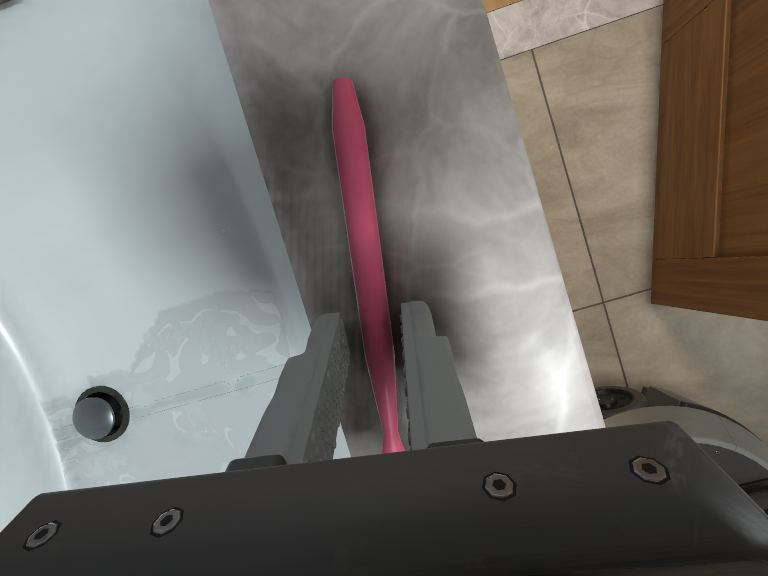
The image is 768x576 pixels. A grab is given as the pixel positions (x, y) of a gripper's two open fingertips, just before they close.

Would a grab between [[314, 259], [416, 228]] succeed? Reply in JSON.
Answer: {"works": true}

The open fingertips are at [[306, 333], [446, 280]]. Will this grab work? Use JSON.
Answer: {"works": true}

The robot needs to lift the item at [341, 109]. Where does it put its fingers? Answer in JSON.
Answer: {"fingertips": [[326, 278], [412, 266]]}

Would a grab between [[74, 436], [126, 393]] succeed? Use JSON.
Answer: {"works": true}

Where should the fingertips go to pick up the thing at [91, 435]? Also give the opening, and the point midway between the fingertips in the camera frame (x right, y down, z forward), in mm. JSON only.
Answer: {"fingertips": [[81, 386], [118, 443]], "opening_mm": 56, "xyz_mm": [-234, 104, 310]}

